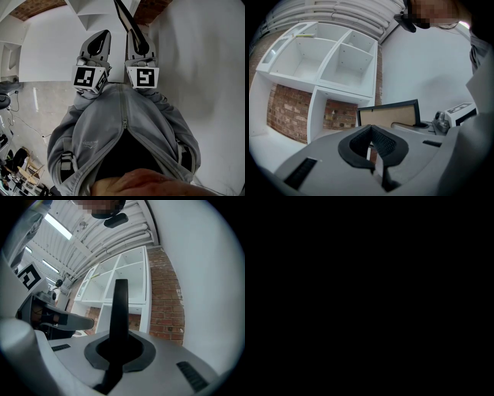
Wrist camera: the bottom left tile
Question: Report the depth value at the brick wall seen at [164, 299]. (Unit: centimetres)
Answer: 48.7 centimetres

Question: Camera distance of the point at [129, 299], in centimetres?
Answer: 30.2 centimetres

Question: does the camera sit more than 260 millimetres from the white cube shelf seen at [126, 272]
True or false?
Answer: True

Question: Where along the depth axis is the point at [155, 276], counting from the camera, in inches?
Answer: 24.7 inches

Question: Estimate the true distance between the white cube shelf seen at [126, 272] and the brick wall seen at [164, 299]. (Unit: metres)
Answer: 0.443 metres

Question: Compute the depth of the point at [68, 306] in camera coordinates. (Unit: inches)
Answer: 70.8 inches

